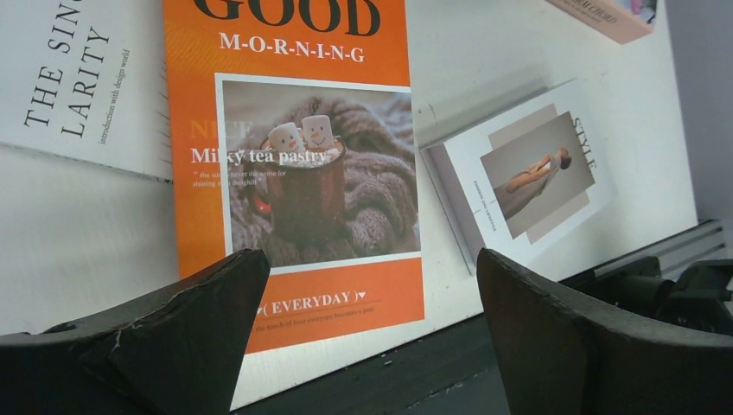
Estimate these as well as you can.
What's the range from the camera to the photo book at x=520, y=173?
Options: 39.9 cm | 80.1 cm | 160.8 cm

39.9 cm

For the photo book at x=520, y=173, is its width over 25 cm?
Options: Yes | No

No

